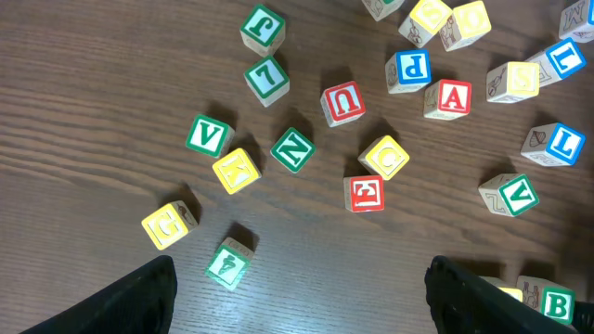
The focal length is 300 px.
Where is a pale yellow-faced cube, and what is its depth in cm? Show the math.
Position in the image: (236, 170)
Edges: (220, 181), (251, 161)
Size in the image = sqrt((251 - 220)**2 + (181 - 161)**2) = 37 px
Actual size ~ 3.2 cm
Depth = focal length * actual size / size in the image = 300 * 3.2 / 37 = 25.9 cm
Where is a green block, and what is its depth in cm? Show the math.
Position in the image: (293, 149)
Edges: (281, 163), (305, 137)
Size in the image = sqrt((305 - 281)**2 + (163 - 137)**2) = 35 px
Actual size ~ 3.0 cm
Depth = focal length * actual size / size in the image = 300 * 3.0 / 35 = 25.7 cm
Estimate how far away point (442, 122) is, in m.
0.297
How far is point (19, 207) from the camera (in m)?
0.279
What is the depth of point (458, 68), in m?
0.300
